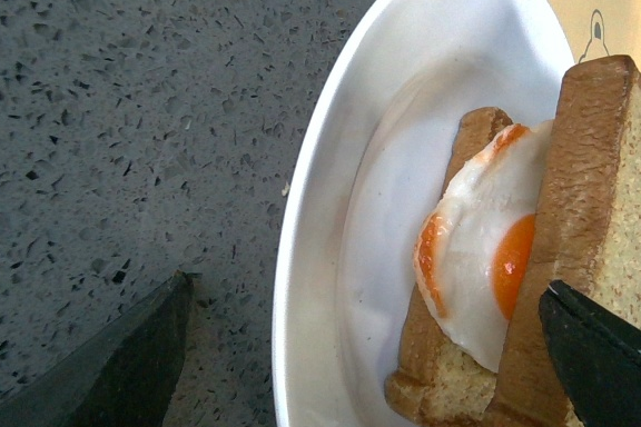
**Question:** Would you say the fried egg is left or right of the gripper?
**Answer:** Right.

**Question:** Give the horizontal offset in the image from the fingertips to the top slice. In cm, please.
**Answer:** Right by 6.5 cm.

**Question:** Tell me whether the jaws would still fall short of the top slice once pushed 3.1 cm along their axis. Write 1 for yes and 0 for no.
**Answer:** 0

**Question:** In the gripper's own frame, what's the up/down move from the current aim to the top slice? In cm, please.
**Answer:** Up by 0.8 cm.

